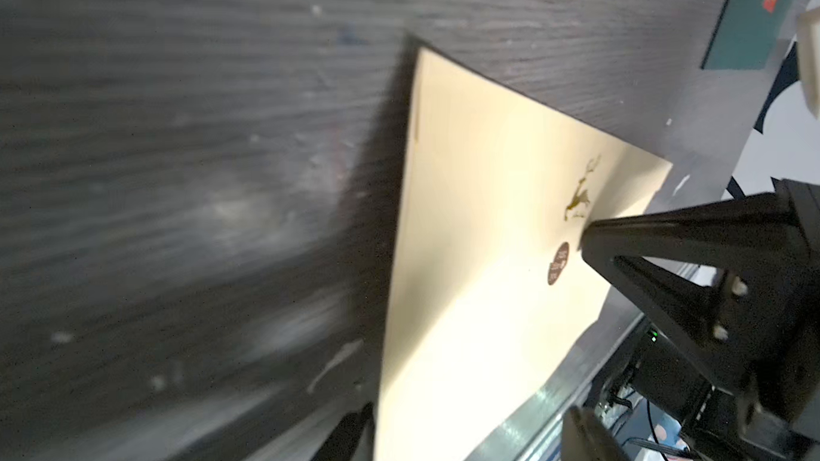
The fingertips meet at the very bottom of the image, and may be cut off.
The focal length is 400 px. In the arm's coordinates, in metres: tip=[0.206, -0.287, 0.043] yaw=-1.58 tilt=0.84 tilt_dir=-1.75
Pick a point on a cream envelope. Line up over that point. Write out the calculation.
Cream envelope: pixel (497, 294)
Spot straight below the gripper: (384, 364)
Offset right in the image ~ 0.049 m
Offset up in the image ~ -0.009 m, after correcting for the viewing angle (in raw pixels, the point is above the landing spot)
Image right, in the arm's axes = (cos(yaw), sin(yaw)) = (cos(-1.58), sin(-1.58)) = (-0.009, -1.000)
Image up, in the arm's axes = (-sin(yaw), cos(yaw)) = (1.000, -0.009)
Move = offset right * image right + offset up * image up = 0.049 * (-0.009, -1.000) + (-0.009) * (1.000, -0.009) = (-0.009, -0.049) m
New position = tip + move = (0.206, -0.287) + (-0.009, -0.049) = (0.197, -0.336) m
Length of the move = sqrt((-0.009)**2 + (-0.049)**2) = 0.050 m
Lined up before moving (within 0.02 m)? 0.050 >= 0.02, so no
